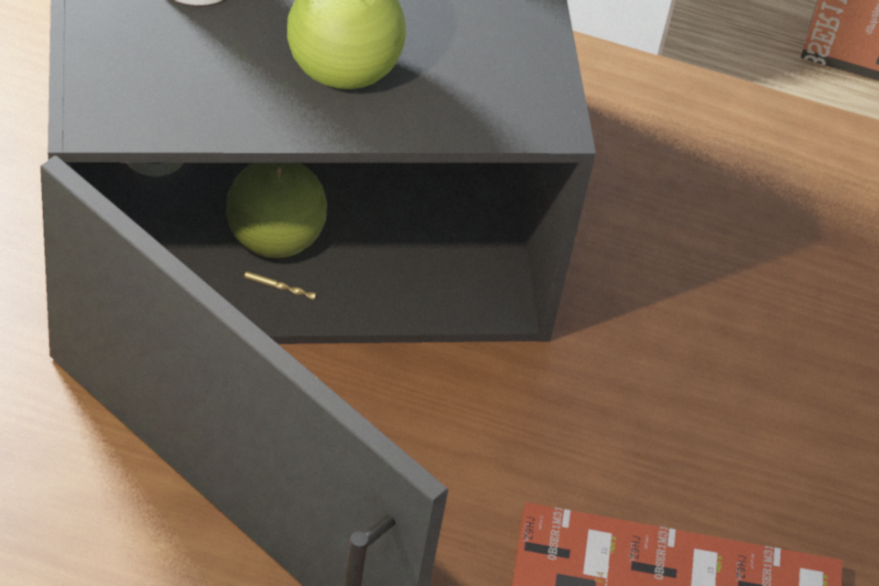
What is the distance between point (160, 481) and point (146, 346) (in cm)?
12.4

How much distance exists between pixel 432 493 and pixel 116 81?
1.291ft

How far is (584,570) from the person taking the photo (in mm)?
1566

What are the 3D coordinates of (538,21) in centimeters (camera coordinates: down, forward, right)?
(-19.9, 161.5, 7.3)

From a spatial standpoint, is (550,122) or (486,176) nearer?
(550,122)

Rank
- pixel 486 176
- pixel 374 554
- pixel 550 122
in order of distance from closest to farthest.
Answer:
pixel 374 554, pixel 550 122, pixel 486 176

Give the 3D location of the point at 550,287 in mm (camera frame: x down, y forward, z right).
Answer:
(-4, 1654, 83)

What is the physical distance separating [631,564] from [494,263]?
0.943 feet

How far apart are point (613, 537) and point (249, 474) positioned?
0.27 m

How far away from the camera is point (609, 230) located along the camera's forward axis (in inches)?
70.29

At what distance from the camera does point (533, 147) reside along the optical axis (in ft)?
5.04

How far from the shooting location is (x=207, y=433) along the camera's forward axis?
1.52 m

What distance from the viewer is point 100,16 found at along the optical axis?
157.1 cm

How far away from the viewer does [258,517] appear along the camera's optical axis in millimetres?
1537

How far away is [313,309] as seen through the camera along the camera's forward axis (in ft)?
5.54

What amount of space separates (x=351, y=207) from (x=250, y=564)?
33.5 centimetres

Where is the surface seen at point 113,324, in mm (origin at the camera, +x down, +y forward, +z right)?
(22, 1533, -226)

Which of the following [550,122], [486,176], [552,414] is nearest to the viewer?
[550,122]

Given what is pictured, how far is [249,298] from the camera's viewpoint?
5.543 feet

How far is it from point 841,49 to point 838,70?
0.122ft

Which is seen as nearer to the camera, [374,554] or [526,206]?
[374,554]

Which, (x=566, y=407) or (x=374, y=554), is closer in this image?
(x=374, y=554)

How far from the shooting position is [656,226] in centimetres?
179.3
